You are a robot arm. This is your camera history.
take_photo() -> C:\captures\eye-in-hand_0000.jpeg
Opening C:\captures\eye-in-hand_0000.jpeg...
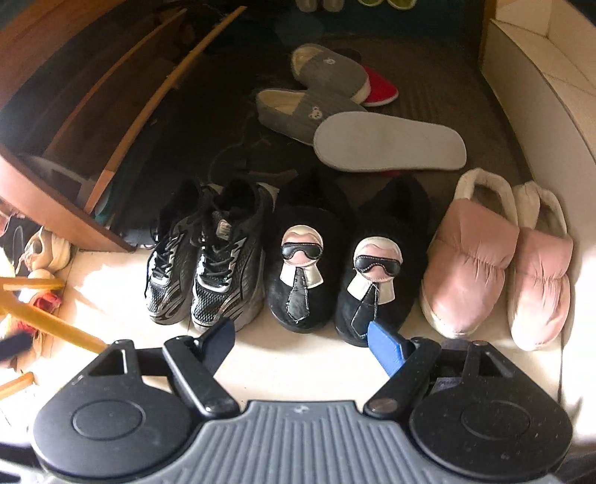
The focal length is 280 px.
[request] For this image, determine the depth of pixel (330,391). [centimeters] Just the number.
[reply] 33.4
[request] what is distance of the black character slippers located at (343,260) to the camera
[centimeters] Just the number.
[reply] 32.8
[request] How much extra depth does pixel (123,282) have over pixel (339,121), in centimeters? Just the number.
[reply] 6.5
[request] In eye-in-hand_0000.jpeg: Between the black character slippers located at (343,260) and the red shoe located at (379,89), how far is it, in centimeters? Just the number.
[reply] 39.9
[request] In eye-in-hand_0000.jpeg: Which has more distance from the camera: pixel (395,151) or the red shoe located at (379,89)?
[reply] red shoe located at (379,89)
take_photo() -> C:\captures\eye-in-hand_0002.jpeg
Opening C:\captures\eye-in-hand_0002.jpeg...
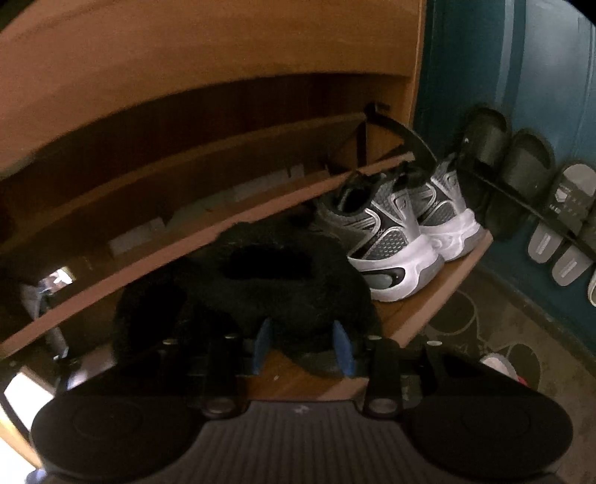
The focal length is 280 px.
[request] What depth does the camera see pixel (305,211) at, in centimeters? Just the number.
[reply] 28.1
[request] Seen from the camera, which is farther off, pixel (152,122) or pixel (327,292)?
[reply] pixel (152,122)
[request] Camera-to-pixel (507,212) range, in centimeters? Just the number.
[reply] 49.2
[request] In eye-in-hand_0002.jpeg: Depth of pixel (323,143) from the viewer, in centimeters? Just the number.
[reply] 42.8
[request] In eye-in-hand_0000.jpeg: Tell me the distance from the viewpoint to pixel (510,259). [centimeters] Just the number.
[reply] 28.2
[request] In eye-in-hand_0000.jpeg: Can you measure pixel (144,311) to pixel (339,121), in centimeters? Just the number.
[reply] 47.1
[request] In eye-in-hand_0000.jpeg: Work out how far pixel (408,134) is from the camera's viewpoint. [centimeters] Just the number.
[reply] 40.5
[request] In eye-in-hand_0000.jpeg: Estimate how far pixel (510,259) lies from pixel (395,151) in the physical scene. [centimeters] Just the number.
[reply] 24.2
